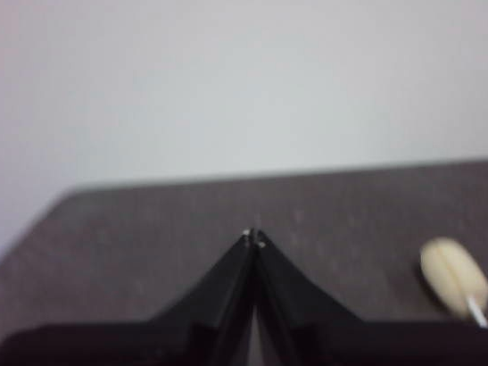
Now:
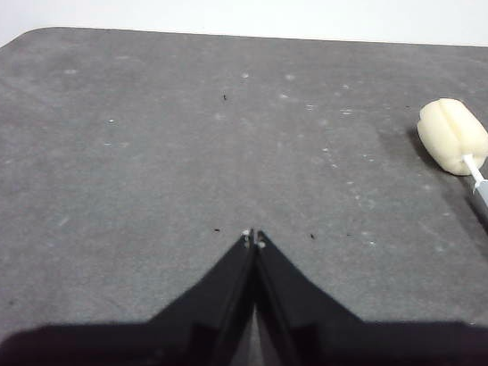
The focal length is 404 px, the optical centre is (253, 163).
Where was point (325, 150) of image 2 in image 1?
hidden
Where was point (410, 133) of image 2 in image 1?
[415, 269]
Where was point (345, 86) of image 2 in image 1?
[352, 223]
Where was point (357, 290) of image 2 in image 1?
out of view
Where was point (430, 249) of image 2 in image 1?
out of view
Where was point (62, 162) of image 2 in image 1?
hidden
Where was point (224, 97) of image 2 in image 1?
hidden
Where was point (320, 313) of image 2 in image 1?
on the gripper
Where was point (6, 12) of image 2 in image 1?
[45, 176]
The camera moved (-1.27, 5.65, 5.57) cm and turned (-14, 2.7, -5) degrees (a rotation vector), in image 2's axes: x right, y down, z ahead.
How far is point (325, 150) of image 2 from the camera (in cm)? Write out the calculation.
Match in image 1: hidden, so can't triangulate
Estimated depth ≈ 41.3 cm
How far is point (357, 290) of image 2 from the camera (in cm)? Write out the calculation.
Match in image 1: out of view, so can't triangulate
Estimated depth ≈ 26.3 cm
